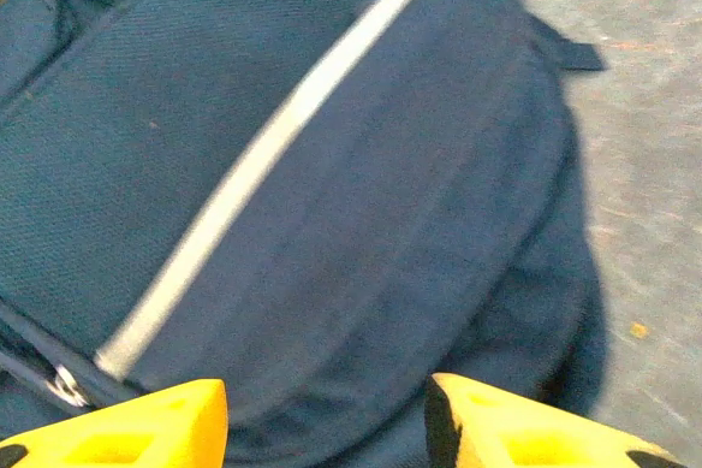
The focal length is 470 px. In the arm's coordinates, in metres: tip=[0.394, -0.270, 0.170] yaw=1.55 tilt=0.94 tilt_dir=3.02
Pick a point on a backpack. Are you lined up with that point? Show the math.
Backpack: at (280, 170)
Going straight down, the gripper lands at: (295, 432)
Gap right in the picture ≈ -0.010 m
Gap up in the picture ≈ 0.084 m
Picture right, in the arm's axes = (cos(yaw), sin(yaw)) = (cos(1.55), sin(1.55)) = (0.021, 1.000)
Picture up, in the arm's axes = (-sin(yaw), cos(yaw)) = (-1.000, 0.021)
Move = gap right · picture right + gap up · picture up = -0.010 · (0.021, 1.000) + 0.084 · (-1.000, 0.021) = (-0.084, -0.008) m
Goal = tip + move = (0.394, -0.270) + (-0.084, -0.008) = (0.310, -0.278) m
Distance to move = √((-0.084)² + (-0.008)²) = 0.084 m
Lined up (within 0.02 m)? 0.084 ≥ 0.02, so no
